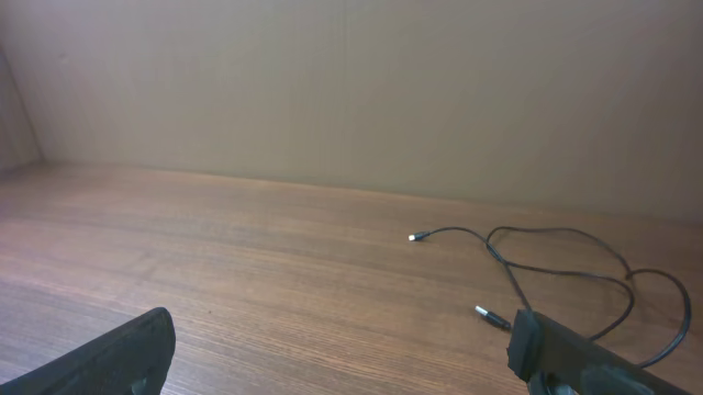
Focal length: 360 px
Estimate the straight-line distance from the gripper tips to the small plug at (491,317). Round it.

Distance from the claw tips to the small plug at (491,317) is estimated at 31 centimetres.

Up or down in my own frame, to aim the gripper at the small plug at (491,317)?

To aim directly at the small plug at (491,317), the end effector must shift, in its own frame, down.

